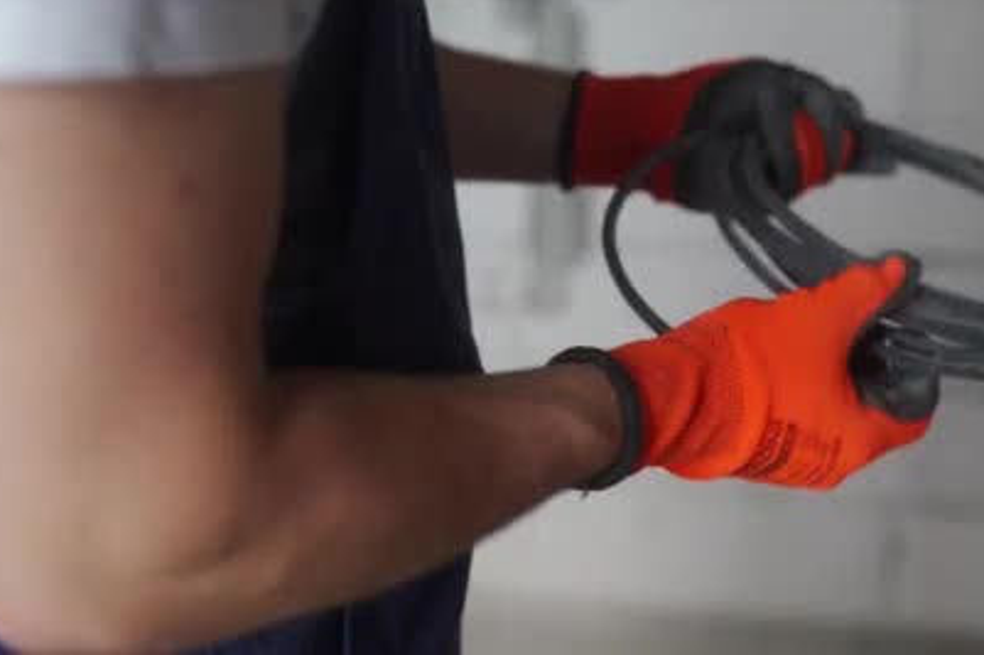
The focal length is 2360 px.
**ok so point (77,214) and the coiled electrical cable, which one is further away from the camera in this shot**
Depth comparison of point (77,214) and the coiled electrical cable: the farther is the coiled electrical cable.

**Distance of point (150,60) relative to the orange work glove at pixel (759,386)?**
distance from the orange work glove at pixel (759,386) to point (150,60) is roughly 16.0 inches

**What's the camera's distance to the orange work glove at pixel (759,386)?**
Measured from the camera, the orange work glove at pixel (759,386) is 49.5 inches away.

